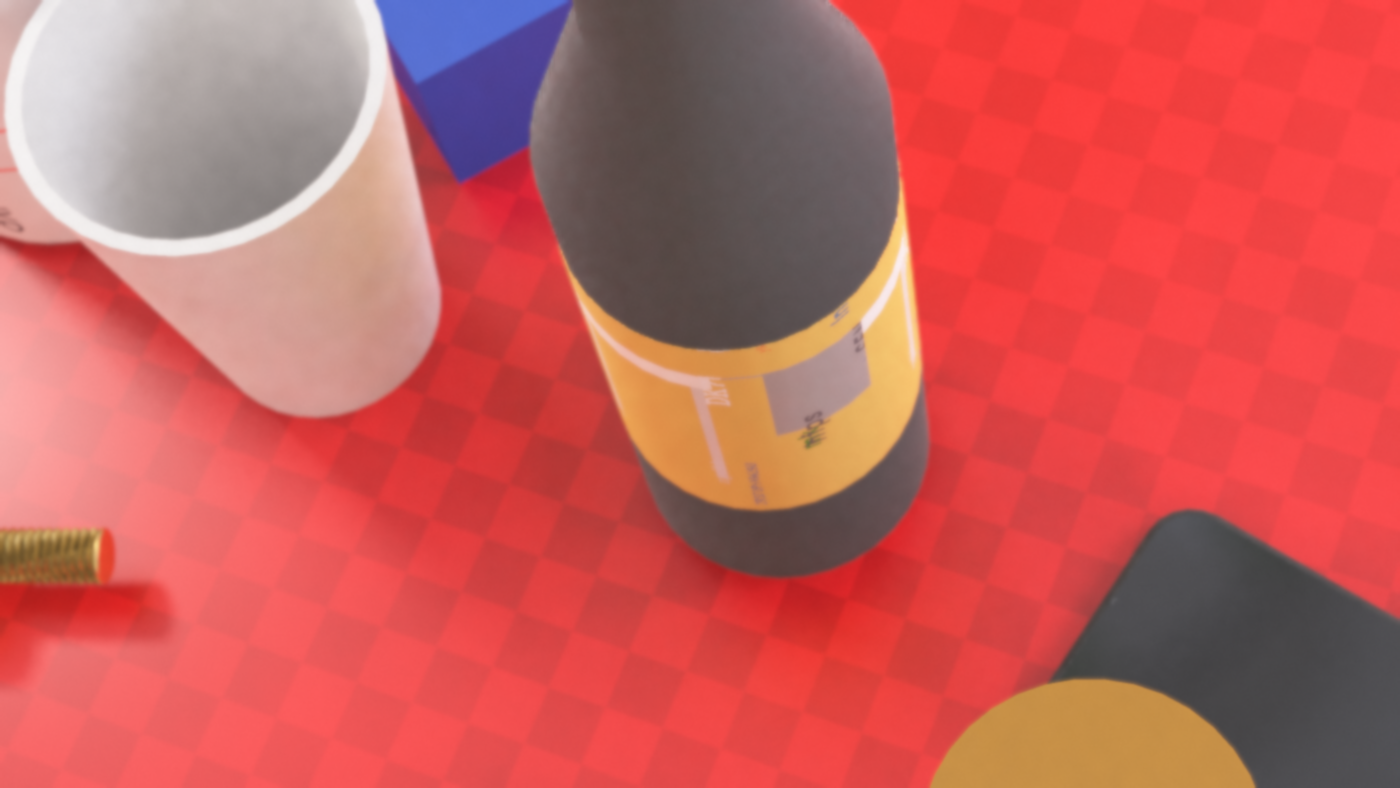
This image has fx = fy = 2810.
Quick sanity check: the cup at (227, 158) more than 80 centimeters out from the camera? No
what is distance of the spot at pixel (356, 139) to the camera
Answer in a sentence. The camera is separated from the spot at pixel (356, 139) by 50.9 centimeters.
What distance is the spot at pixel (704, 371) from the camera at? Answer in a sentence. The camera is separated from the spot at pixel (704, 371) by 47.8 centimeters.
Any idea how far the spot at pixel (86, 109) is from the cup at (227, 158)? Answer in a sentence. The cup at (227, 158) lies at a distance from the spot at pixel (86, 109) of about 4.9 centimeters.
distance camera the spot at pixel (86, 109)
Answer in a sentence. The depth of the spot at pixel (86, 109) is 54.6 centimeters.
What's the z-distance of the spot at pixel (1172, 630) from the camera? Answer in a sentence. Relative to the camera, the spot at pixel (1172, 630) sits at a depth of 55.2 centimeters.
Quick one: depth of the spot at pixel (1255, 717)? Answer in a sentence. Relative to the camera, the spot at pixel (1255, 717) sits at a depth of 54.3 centimeters.
What depth does the camera see the spot at pixel (815, 518) at? Answer in a sentence. The distance between the lens and the spot at pixel (815, 518) is 54.6 centimeters.
